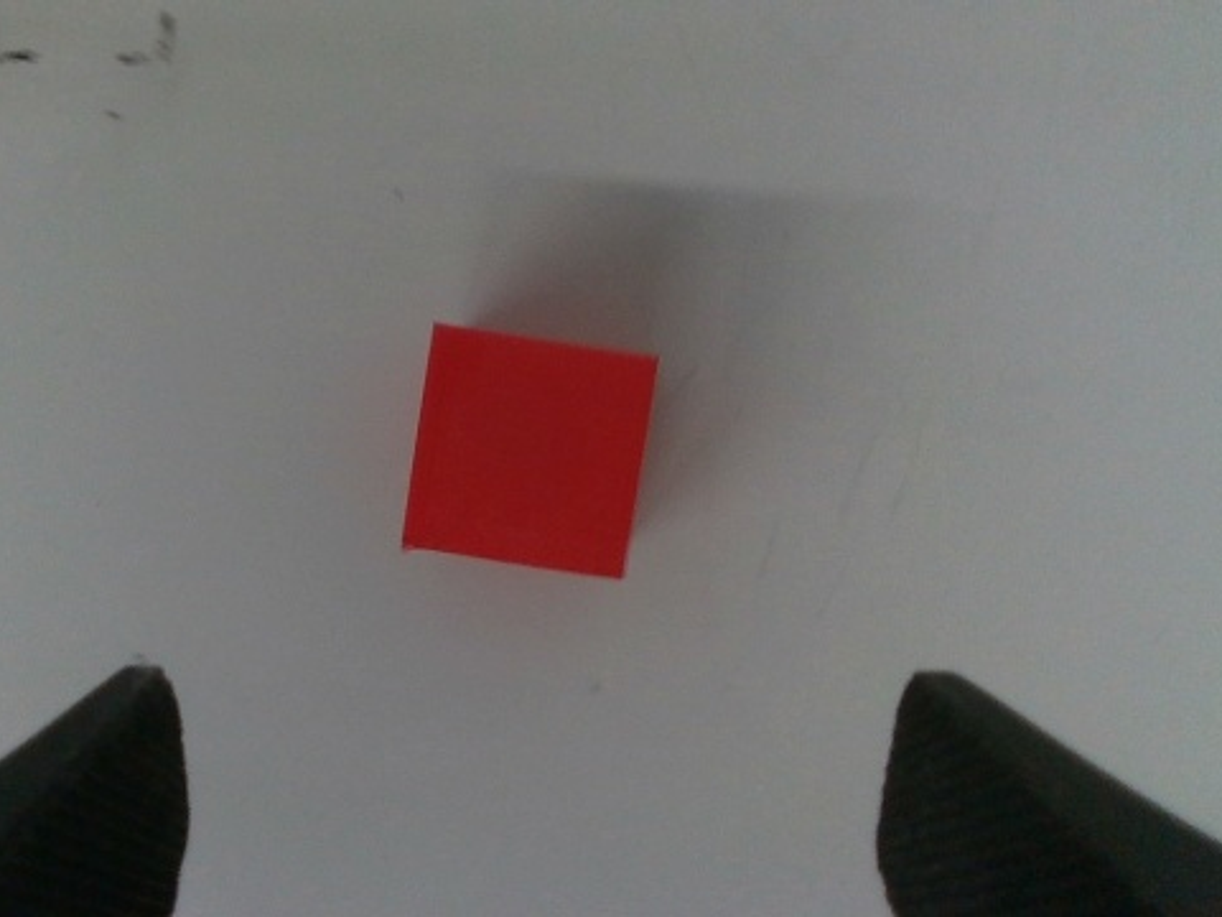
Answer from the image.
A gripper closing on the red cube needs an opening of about 5.0 cm.
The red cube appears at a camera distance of 25.2 cm.
